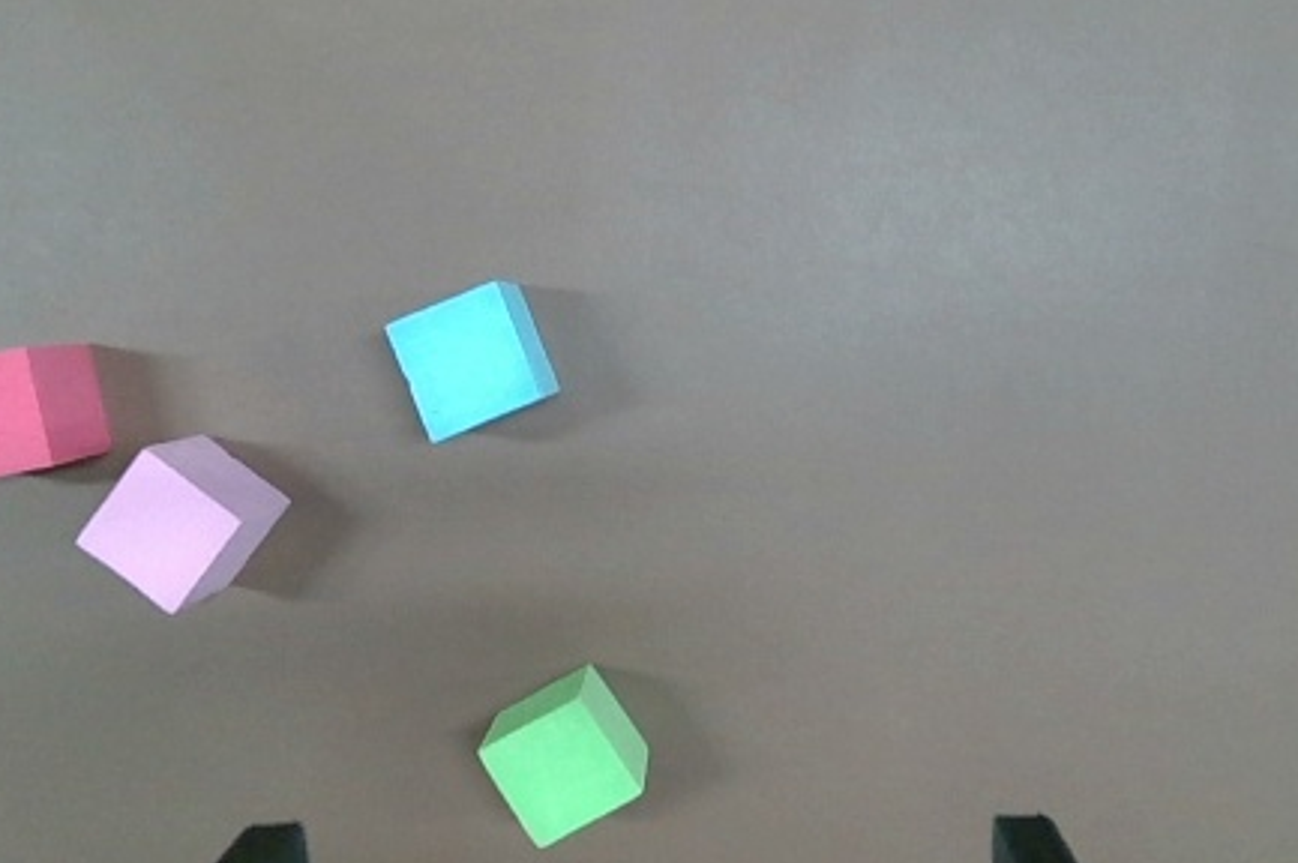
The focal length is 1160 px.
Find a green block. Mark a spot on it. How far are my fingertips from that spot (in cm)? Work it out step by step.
Where the fingertips would meet: at (656, 834), depth: about 16.4 cm
Green block: at (562, 753), depth: about 57.1 cm
Ahead = object depth - fingertip depth = 57.1 - 16.4 = 40.7 cm
Right of the fingertips: about -7.3 cm
Down from the fingertips: about 10.8 cm
Total distance = sqrt(ahead^2 + right^2 + down^2) = sqrt(40.7^2 + (-7.3)^2 + 10.8^2) = 42.7 cm
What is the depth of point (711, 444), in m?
0.618
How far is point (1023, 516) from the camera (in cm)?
62.1
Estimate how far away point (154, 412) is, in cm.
61.6
